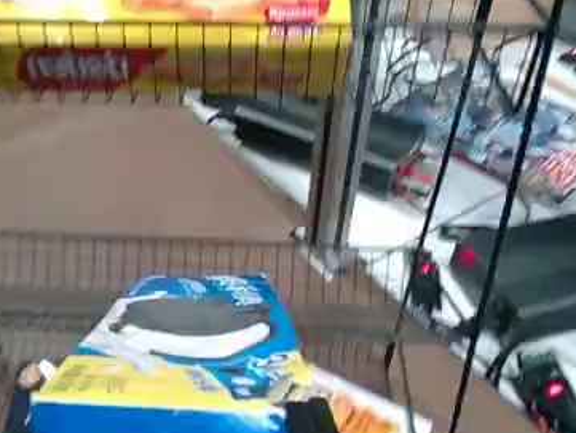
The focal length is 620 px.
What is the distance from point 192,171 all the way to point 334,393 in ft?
1.36

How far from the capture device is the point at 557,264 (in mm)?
685

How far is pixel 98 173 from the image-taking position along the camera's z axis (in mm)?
837

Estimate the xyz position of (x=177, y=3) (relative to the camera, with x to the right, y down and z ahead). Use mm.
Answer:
(-55, -106, 306)

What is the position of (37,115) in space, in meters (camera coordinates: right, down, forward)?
(-0.392, -0.158, 0.935)

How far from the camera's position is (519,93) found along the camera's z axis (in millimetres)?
1030

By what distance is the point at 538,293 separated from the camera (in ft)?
2.13

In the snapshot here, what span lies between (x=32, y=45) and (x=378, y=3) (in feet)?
1.05

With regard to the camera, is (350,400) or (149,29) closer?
(149,29)

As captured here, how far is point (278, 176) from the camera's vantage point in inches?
33.83

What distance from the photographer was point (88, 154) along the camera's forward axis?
2.846ft

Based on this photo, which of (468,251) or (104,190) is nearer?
(468,251)

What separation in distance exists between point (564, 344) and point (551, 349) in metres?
0.02

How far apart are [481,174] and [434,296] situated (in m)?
0.26

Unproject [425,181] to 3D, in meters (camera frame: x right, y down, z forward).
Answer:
(0.176, -0.045, 0.825)

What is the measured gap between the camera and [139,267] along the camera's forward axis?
0.71 meters

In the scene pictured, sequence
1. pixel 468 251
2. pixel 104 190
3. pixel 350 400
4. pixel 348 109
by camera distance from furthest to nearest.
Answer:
pixel 104 190, pixel 468 251, pixel 348 109, pixel 350 400

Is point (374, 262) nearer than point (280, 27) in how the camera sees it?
No

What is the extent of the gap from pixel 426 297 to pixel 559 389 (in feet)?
0.51

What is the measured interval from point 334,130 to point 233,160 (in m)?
0.28

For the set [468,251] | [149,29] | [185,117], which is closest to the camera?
[149,29]

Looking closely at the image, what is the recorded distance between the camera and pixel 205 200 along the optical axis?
80.7cm

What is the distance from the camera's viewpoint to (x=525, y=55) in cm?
116.3
